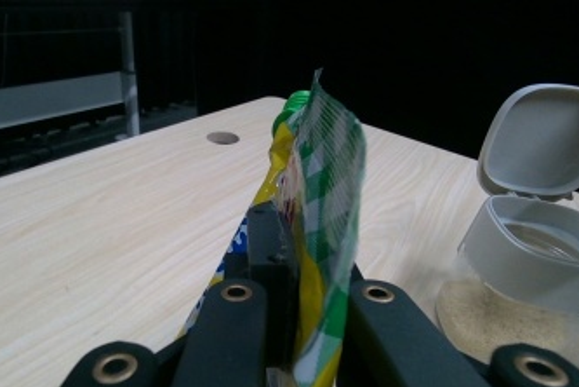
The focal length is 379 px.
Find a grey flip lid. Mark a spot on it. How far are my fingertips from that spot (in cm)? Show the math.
Where the fingertips would meet: at (282, 235), depth ≈ 11.4 cm
Grey flip lid: at (551, 141), depth ≈ 26.6 cm
Ahead = object depth − fingertip depth = 26.6 − 11.4 = 15.2 cm
Right of the fingertips ≈ 20.5 cm
Down from the fingertips ≈ -5.5 cm
Distance = √(ahead² + right² + down²) = √(15.2² + 20.5² + (-5.5)²) = 26.1 cm
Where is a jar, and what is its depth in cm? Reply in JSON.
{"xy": [534, 261], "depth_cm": 21.8}
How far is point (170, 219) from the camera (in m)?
0.387
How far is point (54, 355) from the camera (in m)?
0.247
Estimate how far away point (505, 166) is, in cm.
28.0
